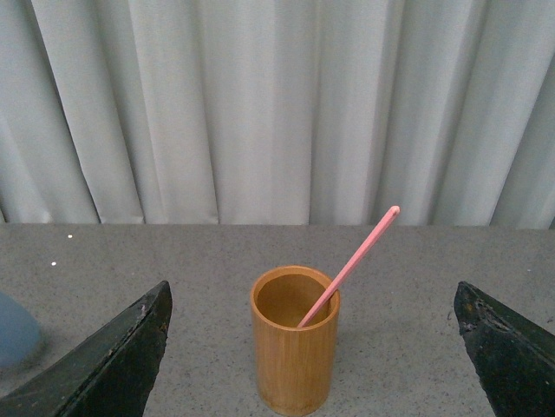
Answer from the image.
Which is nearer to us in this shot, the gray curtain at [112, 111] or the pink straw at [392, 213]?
The pink straw is closer to the camera.
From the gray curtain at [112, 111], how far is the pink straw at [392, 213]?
I'd say 46.6 centimetres.
